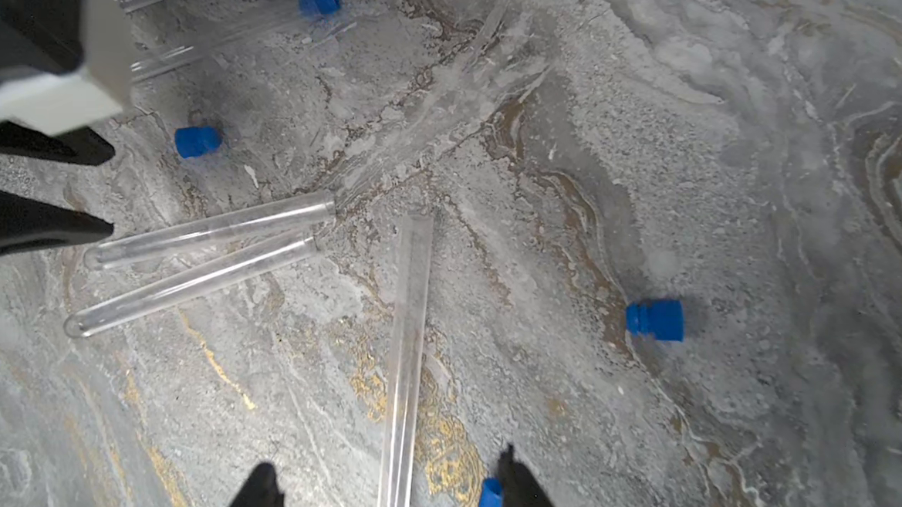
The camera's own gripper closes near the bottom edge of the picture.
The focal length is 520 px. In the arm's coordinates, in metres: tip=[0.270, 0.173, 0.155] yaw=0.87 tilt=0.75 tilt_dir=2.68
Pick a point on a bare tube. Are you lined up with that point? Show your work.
Bare tube: at (308, 209)
Where the gripper would land, going straight down: (469, 412)
Offset right in the picture ≈ -0.082 m
Offset up in the picture ≈ 0.091 m
Picture right, in the arm's axes = (cos(yaw), sin(yaw)) = (cos(0.87), sin(0.87)) = (0.645, 0.764)
Picture up, in the arm's axes = (-sin(yaw), cos(yaw)) = (-0.764, 0.645)
Move = offset right × picture right + offset up × picture up = -0.082 × (0.645, 0.764) + 0.091 × (-0.764, 0.645) = (-0.122, -0.004) m
Goal = tip + move = (0.270, 0.173) + (-0.122, -0.004) = (0.148, 0.169) m
Length of the move = √((-0.122)² + (-0.004)²) = 0.122 m
Lined up (within 0.02 m)? 0.122 ≥ 0.02, so no
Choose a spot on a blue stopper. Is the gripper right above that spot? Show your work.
Blue stopper: at (653, 319)
Where the gripper would land, going straight down: (469, 412)
Offset right in the picture ≈ 0.077 m
Offset up in the picture ≈ 0.037 m
Picture right, in the arm's axes = (cos(yaw), sin(yaw)) = (cos(0.87), sin(0.87)) = (0.645, 0.764)
Picture up, in the arm's axes = (-sin(yaw), cos(yaw)) = (-0.764, 0.645)
Move = offset right × picture right + offset up × picture up = 0.077 × (0.645, 0.764) + 0.037 × (-0.764, 0.645) = (0.021, 0.083) m
Goal = tip + move = (0.270, 0.173) + (0.021, 0.083) = (0.291, 0.256) m
Length of the move = √(0.021² + 0.083²) = 0.086 m
Lined up (within 0.02 m)? 0.086 ≥ 0.02, so no
